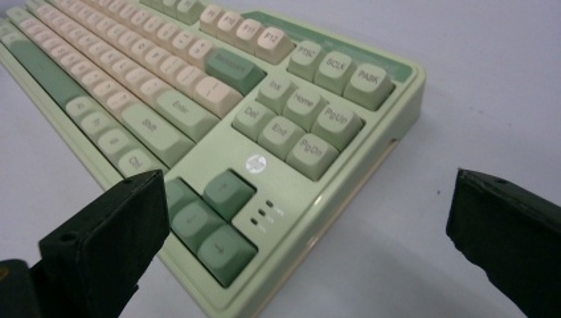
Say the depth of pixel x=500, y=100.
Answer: About 16.5 cm.
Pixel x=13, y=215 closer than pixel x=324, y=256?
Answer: Nope.
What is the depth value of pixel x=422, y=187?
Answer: About 14.4 cm.
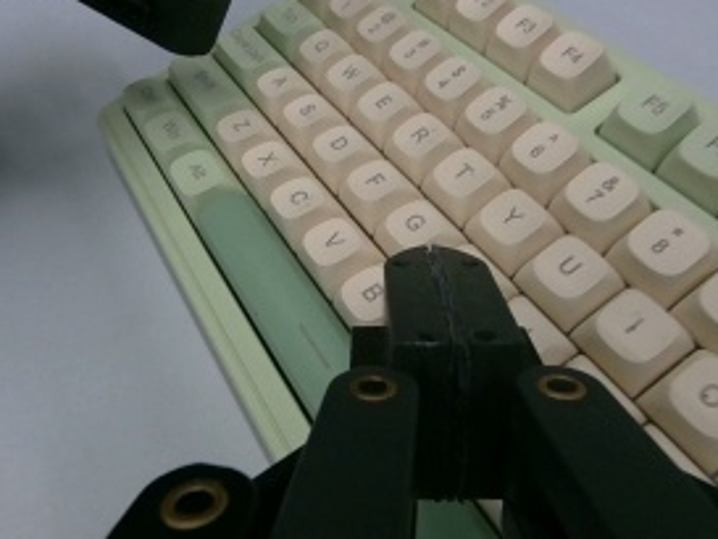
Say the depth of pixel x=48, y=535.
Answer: About 14.8 cm.
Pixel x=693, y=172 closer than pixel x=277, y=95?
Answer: Yep.
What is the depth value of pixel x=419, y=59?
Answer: About 17.1 cm.
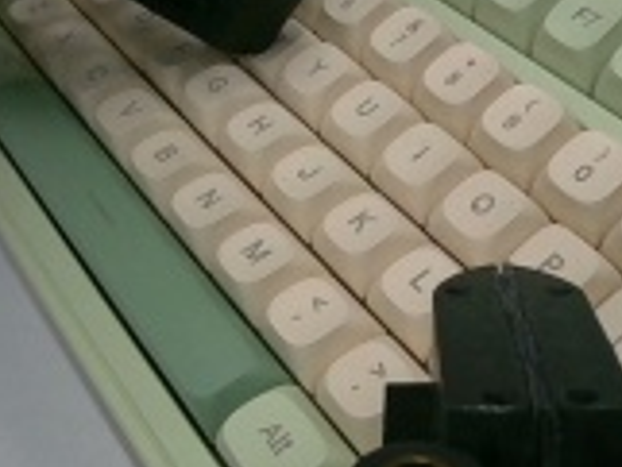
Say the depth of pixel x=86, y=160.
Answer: About 19.6 cm.
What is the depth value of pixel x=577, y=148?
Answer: About 15.4 cm.
